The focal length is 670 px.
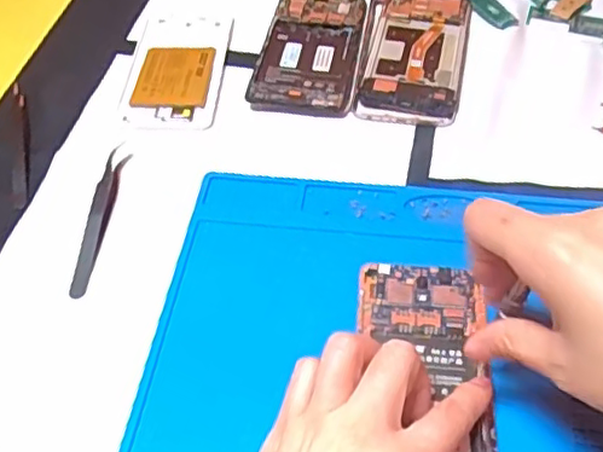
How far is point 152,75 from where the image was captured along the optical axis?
516 mm

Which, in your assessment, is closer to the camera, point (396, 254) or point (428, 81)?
point (396, 254)

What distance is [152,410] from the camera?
350 millimetres

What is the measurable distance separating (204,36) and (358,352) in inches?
13.54

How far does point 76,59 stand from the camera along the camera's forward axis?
540 millimetres

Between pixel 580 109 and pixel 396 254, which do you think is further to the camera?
pixel 580 109

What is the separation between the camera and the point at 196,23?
567 millimetres

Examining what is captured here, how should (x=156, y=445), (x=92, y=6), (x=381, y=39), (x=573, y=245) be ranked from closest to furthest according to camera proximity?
(x=573, y=245) → (x=156, y=445) → (x=381, y=39) → (x=92, y=6)

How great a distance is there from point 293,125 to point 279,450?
0.837 feet

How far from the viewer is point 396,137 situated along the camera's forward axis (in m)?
0.479

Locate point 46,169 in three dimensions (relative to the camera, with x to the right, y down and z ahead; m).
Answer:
(-0.173, -0.038, 0.461)

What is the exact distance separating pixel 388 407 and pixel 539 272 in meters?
0.093

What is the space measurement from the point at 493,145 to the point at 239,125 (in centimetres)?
18.1

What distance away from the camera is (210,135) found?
48.6 centimetres

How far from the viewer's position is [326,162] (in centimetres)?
48.1

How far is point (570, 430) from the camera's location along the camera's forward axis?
0.331m

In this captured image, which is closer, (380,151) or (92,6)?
(380,151)

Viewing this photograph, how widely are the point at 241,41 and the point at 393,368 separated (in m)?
0.340

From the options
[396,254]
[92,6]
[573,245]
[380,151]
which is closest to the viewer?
[573,245]

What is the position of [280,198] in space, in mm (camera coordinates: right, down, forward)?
(-13, -18, 437)

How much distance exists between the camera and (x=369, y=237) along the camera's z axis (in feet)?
1.383

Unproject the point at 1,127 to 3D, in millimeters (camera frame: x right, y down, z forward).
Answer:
(-217, -71, 494)

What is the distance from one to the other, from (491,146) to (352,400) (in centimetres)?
24.1
